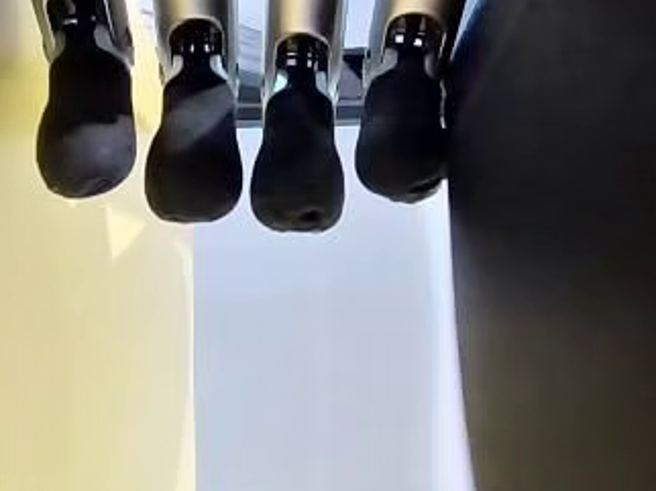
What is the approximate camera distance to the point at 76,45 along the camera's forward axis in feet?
0.326

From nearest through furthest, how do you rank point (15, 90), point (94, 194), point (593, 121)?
point (593, 121), point (94, 194), point (15, 90)

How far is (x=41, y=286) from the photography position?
15.6cm

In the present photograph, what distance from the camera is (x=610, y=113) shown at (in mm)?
69

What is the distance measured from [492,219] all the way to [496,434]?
0.102 feet

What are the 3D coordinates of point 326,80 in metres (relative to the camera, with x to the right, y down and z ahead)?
(0.000, -0.031, 0.118)

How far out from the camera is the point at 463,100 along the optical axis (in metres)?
0.095

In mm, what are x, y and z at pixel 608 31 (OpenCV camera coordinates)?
(28, -22, 68)

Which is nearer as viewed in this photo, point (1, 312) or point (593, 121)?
point (593, 121)

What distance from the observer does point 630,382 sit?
0.070 metres

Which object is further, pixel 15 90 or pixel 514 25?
pixel 15 90

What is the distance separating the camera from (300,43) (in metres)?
0.115

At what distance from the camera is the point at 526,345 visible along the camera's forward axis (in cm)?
8.7

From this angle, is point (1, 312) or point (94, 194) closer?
point (94, 194)

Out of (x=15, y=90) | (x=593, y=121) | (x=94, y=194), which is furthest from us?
(x=15, y=90)

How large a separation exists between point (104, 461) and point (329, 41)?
16.1 cm

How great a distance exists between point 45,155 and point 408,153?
0.057 metres

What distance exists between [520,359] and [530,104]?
0.108ft

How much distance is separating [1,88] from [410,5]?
8.9 centimetres

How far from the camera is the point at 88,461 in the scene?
0.636 feet

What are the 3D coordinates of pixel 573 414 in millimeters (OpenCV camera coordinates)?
(28, 19, 79)

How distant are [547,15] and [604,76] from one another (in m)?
0.012

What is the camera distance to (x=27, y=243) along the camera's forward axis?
0.148 meters
